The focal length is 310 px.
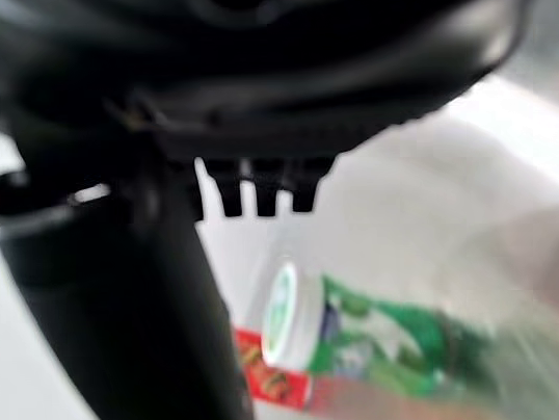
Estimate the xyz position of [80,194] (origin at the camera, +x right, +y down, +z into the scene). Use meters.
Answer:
(-0.040, -0.003, 0.062)

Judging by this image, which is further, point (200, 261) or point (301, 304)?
point (301, 304)

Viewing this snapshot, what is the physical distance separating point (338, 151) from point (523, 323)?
147 millimetres

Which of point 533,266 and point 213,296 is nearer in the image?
point 213,296

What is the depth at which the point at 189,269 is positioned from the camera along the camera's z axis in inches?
2.77

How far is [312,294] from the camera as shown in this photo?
0.162 meters

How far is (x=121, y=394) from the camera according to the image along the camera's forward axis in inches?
2.70

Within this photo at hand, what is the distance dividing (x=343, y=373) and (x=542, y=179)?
0.456 ft

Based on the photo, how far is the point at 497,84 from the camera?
0.214 m

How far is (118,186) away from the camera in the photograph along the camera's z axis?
0.060 meters

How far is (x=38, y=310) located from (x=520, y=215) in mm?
206

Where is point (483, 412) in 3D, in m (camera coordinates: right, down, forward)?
(0.104, 0.104, 0.163)

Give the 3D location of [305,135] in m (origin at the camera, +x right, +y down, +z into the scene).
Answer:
(0.005, -0.015, 0.064)

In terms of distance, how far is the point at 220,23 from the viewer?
0.143 feet

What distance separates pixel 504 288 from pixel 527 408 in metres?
0.055

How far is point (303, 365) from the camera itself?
0.511 feet

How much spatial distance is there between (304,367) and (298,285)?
0.133 ft

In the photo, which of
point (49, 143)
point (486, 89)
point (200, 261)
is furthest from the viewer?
point (486, 89)

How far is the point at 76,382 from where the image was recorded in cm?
6.8

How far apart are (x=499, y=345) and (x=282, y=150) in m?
0.167

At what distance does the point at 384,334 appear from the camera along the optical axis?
6.68 inches

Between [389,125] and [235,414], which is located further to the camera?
[235,414]

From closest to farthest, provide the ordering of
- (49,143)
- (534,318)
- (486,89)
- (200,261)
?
1. (49,143)
2. (200,261)
3. (534,318)
4. (486,89)
